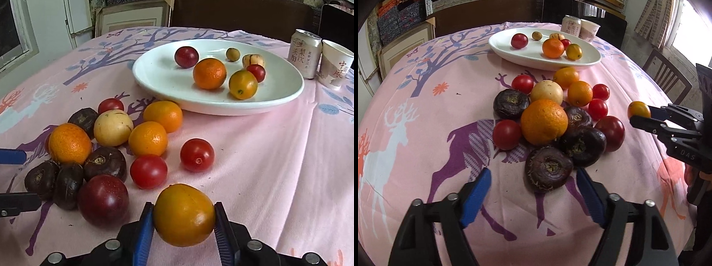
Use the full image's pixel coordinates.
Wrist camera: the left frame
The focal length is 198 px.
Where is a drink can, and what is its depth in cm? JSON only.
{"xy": [307, 57], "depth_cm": 27.5}
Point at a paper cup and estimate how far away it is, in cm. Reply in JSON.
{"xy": [337, 69], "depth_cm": 24.9}
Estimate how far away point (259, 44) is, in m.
0.42
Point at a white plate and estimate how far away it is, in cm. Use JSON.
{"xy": [215, 106], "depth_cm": 18.6}
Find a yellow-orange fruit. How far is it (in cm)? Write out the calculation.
Location: (183, 215)
Endpoints: (155, 202), (212, 231)
Apparent size = sqrt((212 - 155)^2 + (231 - 202)^2) = 64 px
Real size ≈ 3.5 cm
Depth = focal length * real size / apparent size = 198 * 3.5 / 64 = 10.8 cm
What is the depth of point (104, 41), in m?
0.51
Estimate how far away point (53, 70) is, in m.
0.39
